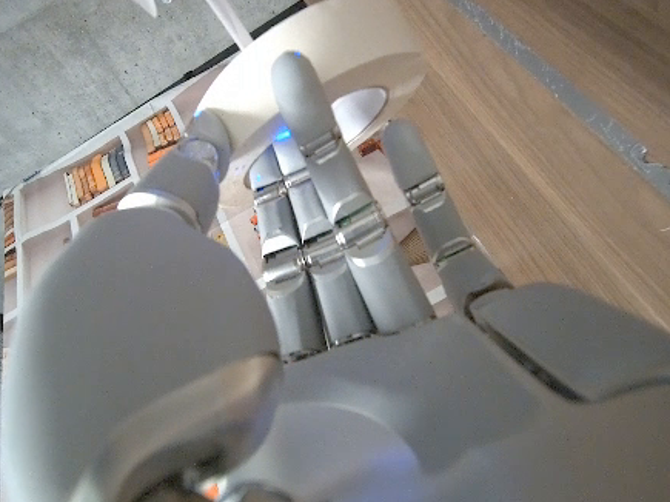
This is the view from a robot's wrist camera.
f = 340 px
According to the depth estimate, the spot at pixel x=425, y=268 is 56.1 cm from the camera.
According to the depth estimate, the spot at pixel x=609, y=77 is 30.5 cm from the camera.
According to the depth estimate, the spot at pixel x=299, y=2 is 89.5 cm from the camera.
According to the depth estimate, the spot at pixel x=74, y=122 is 87.0 cm from the camera.
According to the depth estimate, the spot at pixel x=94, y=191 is 71.5 cm from the camera.
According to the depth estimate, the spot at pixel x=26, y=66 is 71.7 cm from the camera.
